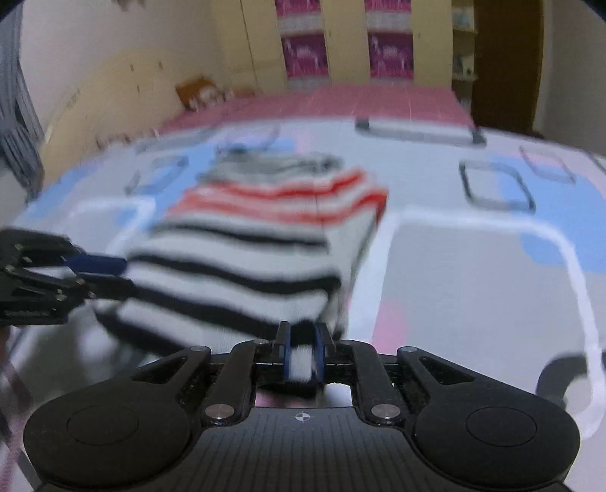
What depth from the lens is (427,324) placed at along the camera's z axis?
0.20 meters

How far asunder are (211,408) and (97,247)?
15.27 inches

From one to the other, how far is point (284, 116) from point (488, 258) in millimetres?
1421

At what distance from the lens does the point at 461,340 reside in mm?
181

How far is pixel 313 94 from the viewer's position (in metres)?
1.60

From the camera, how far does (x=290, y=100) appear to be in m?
1.68

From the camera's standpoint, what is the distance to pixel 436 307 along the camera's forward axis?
20.5 centimetres

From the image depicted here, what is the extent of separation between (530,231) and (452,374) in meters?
0.28

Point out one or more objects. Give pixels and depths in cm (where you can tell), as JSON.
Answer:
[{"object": "garment", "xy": [245, 246]}, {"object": "sheet", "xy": [473, 272], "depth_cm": 22.3}]

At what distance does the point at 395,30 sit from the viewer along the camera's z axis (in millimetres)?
1663

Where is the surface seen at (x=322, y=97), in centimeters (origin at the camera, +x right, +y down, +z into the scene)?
(12.4, -101.9, 153.2)

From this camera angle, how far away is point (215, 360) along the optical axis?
0.09m

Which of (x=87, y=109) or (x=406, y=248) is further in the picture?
(x=87, y=109)

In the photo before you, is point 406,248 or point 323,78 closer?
point 406,248

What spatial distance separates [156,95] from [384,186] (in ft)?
6.18

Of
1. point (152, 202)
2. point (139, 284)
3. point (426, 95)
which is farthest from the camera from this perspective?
point (426, 95)

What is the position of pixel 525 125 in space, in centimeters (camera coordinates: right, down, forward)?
(252.6, -154.6, 215.8)

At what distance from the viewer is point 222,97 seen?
183.5cm
